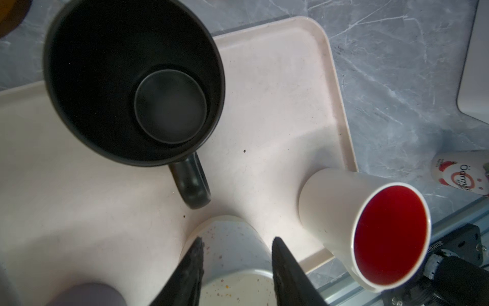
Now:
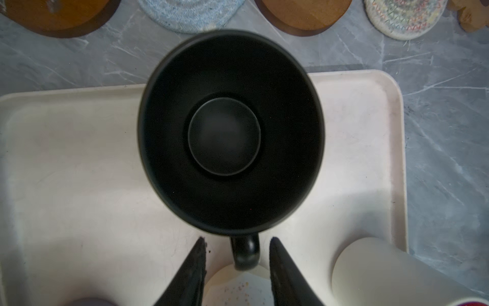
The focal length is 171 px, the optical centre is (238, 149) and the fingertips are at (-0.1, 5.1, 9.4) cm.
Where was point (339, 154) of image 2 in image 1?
[284, 102]
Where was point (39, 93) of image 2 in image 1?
out of view
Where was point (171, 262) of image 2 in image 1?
[149, 234]
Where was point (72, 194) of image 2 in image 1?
[35, 194]
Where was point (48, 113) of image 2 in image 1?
out of view
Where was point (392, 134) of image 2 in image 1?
[327, 73]
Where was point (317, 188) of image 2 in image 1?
[271, 138]
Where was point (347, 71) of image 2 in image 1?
[273, 22]
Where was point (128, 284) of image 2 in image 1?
[114, 263]
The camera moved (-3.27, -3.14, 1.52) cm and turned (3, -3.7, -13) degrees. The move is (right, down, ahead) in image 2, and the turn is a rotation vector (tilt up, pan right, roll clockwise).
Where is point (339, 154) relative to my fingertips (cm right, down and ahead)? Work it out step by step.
Match in image 1: (284, 102)
Lens distortion: small
With the camera's turn undone = (284, 102) rotated by (-3, 3.7, 13) degrees = (304, 123)
Disparity in x = 304 - 339 = -35 px
Pixels from centre = 304 - 238 = 66 px
Depth = (focal length · move right - pixels from centre · move ahead) / disparity = (171 · (-3.27) - 66 · 1.52) / (-35) = (-559.17 - 100.32) / (-35) = -659.49 / (-35) = 18.8 cm
Right of the camera = (x - centre x) · depth / focal length = (339 - 238) · 18.8 / 171 = 11.1 cm
Down from the camera = (y - centre y) · depth / focal length = (154 - 149) · 18.8 / 171 = 0.5 cm
From the fingertips = (right, down, depth) - fingertips = (11.1, 0.5, 18.8) - (-0.1, 5.1, 9.4) = (11.2, -4.6, 9.4) cm
Between the fingers? no
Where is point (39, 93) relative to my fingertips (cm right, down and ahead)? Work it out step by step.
Match in image 1: out of view, so can't triangulate
Depth by eye ≈ 13.5 cm
Right of the camera ≈ -15.7 cm
Down from the camera ≈ -4.1 cm
From the fingertips = (right, down, depth) - fingertips = (-15.7, -4.1, 13.5) - (-0.1, 5.1, 9.4) = (-15.6, -9.2, 4.1) cm
Between the fingers? no
